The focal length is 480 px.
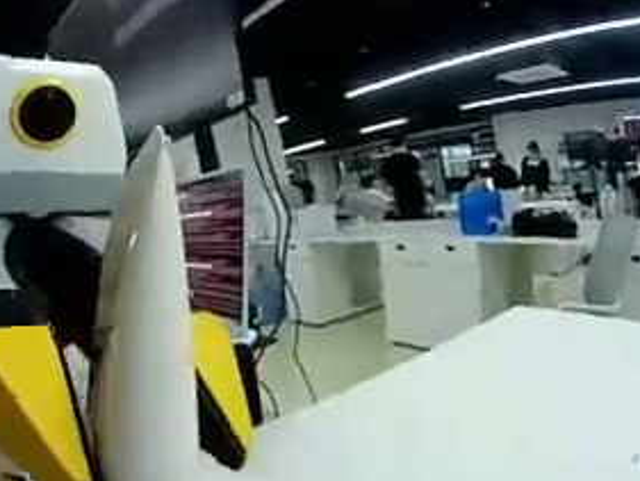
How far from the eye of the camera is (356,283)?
4.187m

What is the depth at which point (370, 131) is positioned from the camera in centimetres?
615.2

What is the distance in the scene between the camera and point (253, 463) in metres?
0.563

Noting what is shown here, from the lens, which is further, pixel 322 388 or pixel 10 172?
pixel 322 388

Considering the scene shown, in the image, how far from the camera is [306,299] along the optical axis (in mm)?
3994

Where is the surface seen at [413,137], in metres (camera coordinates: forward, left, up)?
(6.256, -1.293, 1.354)

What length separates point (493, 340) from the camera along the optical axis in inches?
37.71

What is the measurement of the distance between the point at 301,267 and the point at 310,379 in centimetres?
129.5

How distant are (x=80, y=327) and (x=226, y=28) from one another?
45.7 cm

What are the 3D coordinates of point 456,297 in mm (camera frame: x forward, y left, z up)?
(2888, -856, -309)

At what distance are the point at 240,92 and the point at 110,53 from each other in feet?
1.136

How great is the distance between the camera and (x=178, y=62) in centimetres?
59.0

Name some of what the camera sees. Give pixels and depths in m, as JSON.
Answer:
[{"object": "white tube", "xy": [142, 463], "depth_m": 0.083}, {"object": "table", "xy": [522, 438], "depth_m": 0.555}]

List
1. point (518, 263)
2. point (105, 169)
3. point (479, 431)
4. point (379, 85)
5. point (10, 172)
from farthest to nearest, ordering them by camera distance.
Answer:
point (379, 85) > point (518, 263) > point (479, 431) > point (105, 169) > point (10, 172)

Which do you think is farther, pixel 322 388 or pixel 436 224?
pixel 436 224

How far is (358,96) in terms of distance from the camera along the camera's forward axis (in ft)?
19.895

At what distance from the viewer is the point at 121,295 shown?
95 millimetres

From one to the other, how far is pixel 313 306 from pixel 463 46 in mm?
3443
